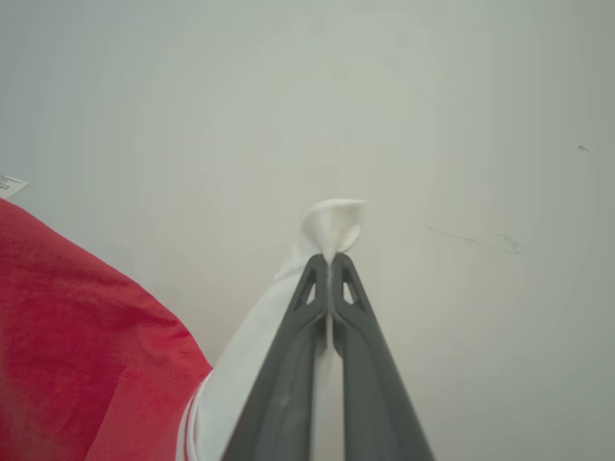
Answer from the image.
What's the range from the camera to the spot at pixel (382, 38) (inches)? 15.0 in
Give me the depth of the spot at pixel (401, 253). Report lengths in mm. 404 mm
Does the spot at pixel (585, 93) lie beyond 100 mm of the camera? yes
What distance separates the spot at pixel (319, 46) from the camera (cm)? 40.6 cm
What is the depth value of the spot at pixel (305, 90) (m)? 0.412 m
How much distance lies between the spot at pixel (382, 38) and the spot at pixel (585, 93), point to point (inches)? 9.7 in
